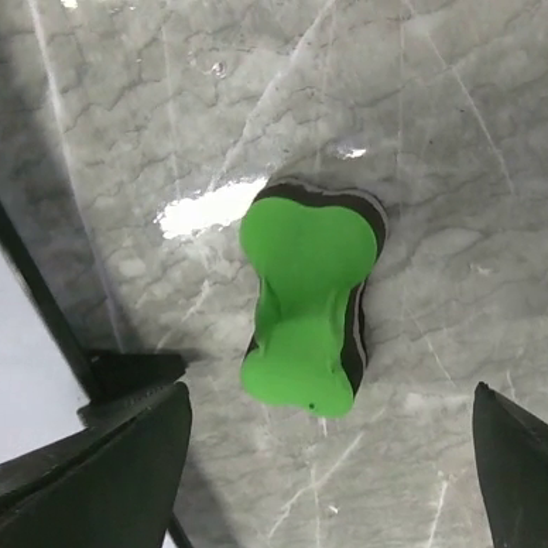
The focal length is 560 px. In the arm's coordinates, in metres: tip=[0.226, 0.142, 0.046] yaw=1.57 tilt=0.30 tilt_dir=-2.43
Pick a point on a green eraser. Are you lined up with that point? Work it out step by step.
Green eraser: at (307, 315)
Going straight down, the gripper lands at: (343, 360)
Offset right in the picture ≈ -0.010 m
Offset up in the picture ≈ 0.015 m
Picture right, in the arm's axes = (cos(yaw), sin(yaw)) = (cos(1.57), sin(1.57)) = (0.001, 1.000)
Picture up, in the arm's axes = (-sin(yaw), cos(yaw)) = (-1.000, 0.001)
Move = offset right × picture right + offset up × picture up = -0.010 × (0.001, 1.000) + 0.015 × (-1.000, 0.001) = (-0.015, -0.010) m
Goal = tip + move = (0.226, 0.142) + (-0.015, -0.010) = (0.211, 0.132) m
Length of the move = √((-0.015)² + (-0.010)²) = 0.018 m
Lined up (within 0.02 m)? 0.018 < 0.02, so yes
